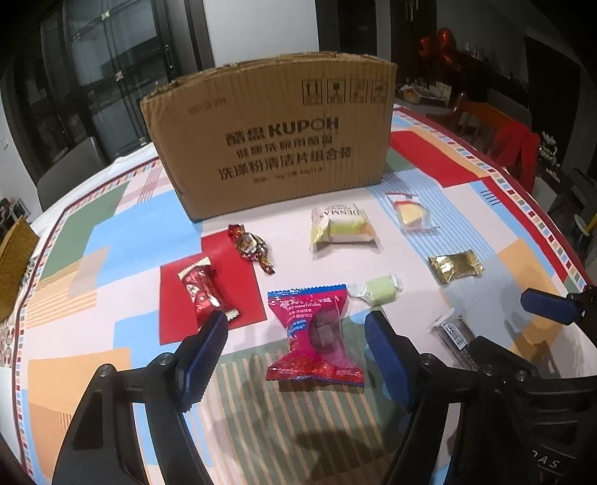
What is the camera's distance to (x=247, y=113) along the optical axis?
163 millimetres

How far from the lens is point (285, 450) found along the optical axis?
0.107 m

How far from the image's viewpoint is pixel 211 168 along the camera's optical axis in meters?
0.198

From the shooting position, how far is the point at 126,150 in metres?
1.124

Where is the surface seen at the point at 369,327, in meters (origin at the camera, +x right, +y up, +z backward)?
(0.038, -0.038, -0.111)

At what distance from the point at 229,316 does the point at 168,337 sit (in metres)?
0.060

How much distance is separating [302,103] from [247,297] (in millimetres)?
170

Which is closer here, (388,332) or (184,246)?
(388,332)

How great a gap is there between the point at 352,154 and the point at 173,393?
240 millimetres

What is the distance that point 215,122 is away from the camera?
0.162m

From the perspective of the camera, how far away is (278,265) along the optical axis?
7.88 inches

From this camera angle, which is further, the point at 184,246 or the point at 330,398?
the point at 184,246

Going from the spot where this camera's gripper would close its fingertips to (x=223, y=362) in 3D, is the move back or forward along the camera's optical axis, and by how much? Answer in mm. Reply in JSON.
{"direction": "forward", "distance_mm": 19}

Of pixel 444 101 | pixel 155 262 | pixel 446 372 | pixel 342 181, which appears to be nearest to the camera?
pixel 446 372

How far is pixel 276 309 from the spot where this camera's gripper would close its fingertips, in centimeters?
3.0

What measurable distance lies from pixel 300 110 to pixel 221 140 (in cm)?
7.3

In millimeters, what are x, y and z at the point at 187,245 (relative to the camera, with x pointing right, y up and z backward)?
(-115, 9, -224)

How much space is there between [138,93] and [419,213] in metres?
1.565

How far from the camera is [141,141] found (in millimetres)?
1124

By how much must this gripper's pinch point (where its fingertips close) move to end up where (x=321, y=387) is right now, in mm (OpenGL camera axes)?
(17, -54, -4)

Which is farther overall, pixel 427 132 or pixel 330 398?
pixel 427 132

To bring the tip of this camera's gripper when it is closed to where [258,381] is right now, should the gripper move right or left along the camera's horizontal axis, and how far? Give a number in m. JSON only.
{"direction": "left", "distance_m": 0.026}

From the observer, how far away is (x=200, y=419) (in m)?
0.121

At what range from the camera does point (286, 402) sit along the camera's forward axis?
129mm

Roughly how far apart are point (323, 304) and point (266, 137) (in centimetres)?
14.9

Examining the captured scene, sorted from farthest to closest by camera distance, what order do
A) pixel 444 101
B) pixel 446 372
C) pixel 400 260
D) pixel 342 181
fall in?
1. pixel 444 101
2. pixel 342 181
3. pixel 400 260
4. pixel 446 372

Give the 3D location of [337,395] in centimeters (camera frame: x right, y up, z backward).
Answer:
(2.8, -9.3, -12.9)
